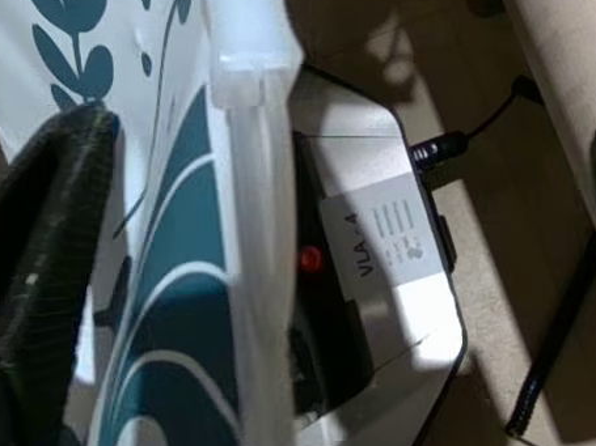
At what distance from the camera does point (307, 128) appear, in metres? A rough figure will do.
0.84 m

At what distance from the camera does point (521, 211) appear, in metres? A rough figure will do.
0.99 m

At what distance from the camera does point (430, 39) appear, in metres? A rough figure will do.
1.07 m

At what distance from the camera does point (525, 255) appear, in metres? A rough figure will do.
0.98 m

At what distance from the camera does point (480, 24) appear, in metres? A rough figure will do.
1.06 m

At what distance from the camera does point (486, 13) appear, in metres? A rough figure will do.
1.06 m

